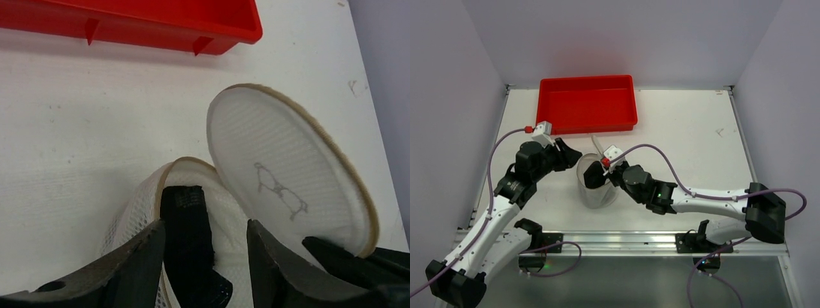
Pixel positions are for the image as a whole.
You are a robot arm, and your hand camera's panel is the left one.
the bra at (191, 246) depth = 254 millimetres
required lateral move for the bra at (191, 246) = left
